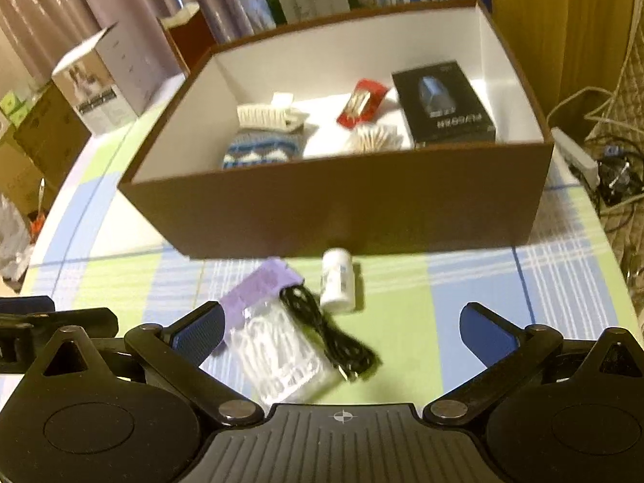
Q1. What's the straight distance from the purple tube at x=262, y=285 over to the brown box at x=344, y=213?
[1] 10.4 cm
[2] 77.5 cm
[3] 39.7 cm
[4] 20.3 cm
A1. [1] 10.4 cm

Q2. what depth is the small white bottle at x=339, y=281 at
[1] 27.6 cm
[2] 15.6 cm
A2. [1] 27.6 cm

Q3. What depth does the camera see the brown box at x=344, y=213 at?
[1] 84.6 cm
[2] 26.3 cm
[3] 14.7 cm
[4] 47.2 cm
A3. [2] 26.3 cm

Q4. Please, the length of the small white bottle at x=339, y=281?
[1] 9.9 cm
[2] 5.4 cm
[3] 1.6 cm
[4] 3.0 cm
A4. [2] 5.4 cm

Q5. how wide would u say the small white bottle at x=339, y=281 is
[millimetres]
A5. 27 mm

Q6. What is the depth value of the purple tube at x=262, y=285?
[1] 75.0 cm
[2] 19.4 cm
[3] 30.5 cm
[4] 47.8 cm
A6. [3] 30.5 cm

